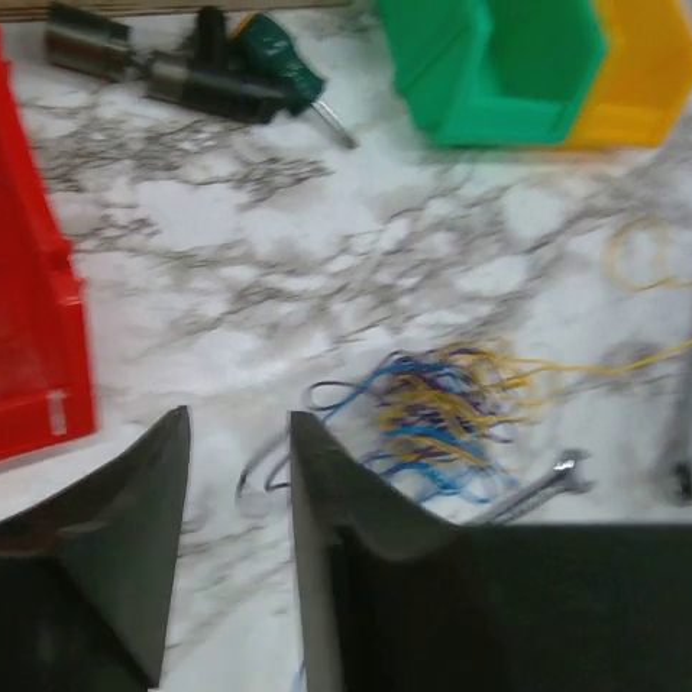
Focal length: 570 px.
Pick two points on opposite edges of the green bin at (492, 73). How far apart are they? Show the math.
Actual size ≈ 13.5 cm
Edge pixels: (395, 73), (597, 73)
Apparent size = 597 − 395 = 202 px
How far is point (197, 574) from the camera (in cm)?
26.1
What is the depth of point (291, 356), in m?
0.309
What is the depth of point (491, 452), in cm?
34.9
